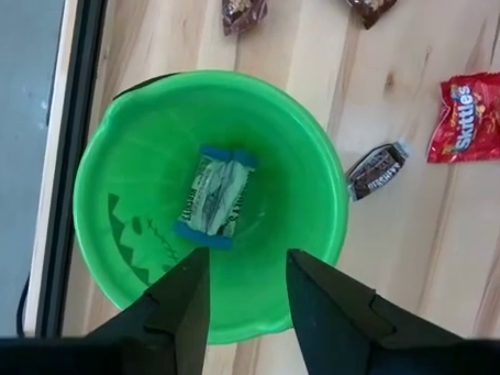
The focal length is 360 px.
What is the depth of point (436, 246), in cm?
33.5
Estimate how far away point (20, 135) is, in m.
1.216
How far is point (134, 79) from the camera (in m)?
0.346
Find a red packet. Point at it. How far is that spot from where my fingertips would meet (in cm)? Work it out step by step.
Where the fingertips would meet: pixel (250, 263), depth ≈ 11.0 cm
Red packet: pixel (469, 139), depth ≈ 31.4 cm
Ahead = object depth - fingertip depth = 31.4 - 11.0 = 20.4 cm
Right of the fingertips ≈ 21.5 cm
Down from the fingertips ≈ -7.5 cm
Distance = √(ahead² + right² + down²) = √(20.4² + 21.5² + (-7.5)²) = 30.6 cm
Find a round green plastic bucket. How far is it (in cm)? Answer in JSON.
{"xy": [218, 109], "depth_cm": 25.5}
